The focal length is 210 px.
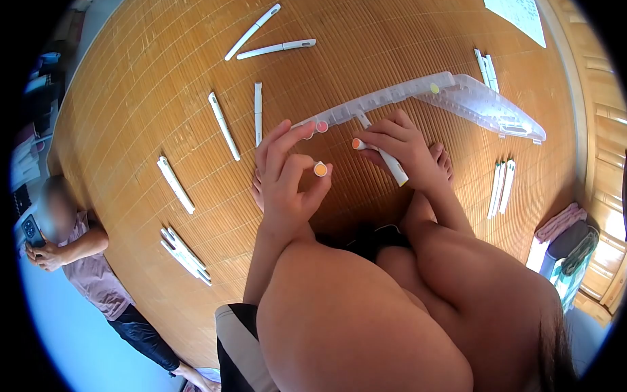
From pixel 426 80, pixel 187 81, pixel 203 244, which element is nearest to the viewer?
pixel 426 80

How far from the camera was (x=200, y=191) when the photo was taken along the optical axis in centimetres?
37.1

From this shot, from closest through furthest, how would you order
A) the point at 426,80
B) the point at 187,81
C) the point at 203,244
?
the point at 426,80, the point at 187,81, the point at 203,244

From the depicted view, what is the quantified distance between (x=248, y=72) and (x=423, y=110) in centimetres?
31.3

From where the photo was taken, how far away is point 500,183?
1.086 ft

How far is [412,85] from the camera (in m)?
0.167

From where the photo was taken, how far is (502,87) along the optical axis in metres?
0.262

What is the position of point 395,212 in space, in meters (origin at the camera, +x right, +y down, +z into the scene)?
(0.161, 0.032, 0.383)

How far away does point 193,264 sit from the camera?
1.449ft

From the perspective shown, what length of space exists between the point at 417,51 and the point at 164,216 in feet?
2.080

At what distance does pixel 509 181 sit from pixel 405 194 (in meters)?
0.290

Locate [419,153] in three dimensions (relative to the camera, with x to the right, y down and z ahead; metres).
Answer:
(0.109, -0.045, 0.193)

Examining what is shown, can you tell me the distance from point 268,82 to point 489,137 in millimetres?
453

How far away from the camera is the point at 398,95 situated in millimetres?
172

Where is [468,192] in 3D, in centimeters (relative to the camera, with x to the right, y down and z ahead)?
(33.2, -0.7, 35.4)

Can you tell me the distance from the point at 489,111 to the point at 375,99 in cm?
23.8

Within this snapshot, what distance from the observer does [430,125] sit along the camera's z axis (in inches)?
12.58

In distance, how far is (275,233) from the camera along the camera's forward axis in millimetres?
220

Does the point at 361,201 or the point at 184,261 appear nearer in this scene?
the point at 361,201

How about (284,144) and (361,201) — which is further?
(361,201)

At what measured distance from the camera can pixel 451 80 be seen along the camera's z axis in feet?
0.524

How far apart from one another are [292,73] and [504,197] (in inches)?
21.41
